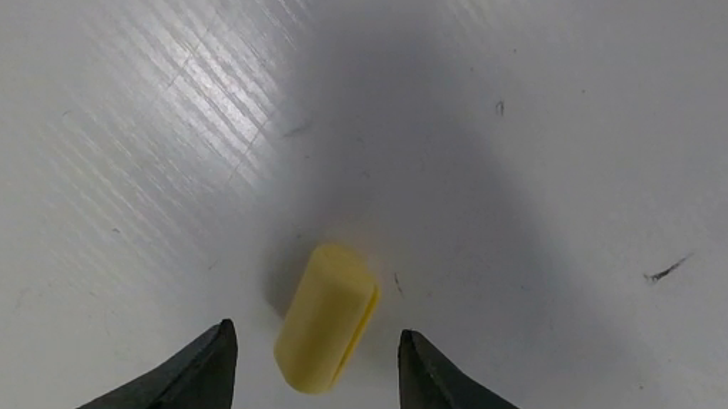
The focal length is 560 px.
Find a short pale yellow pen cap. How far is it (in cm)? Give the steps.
Location: (336, 295)
Edges: (297, 390), (354, 253)
Apparent size = sqrt((354 - 297)**2 + (390 - 253)**2) = 148 px
Physical size ~ 4.4 cm
Depth = focal length * physical size / apparent size = 560 * 4.4 / 148 = 16.6 cm
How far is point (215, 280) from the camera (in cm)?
17.4
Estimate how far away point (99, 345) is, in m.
0.189
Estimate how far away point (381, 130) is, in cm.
14.9
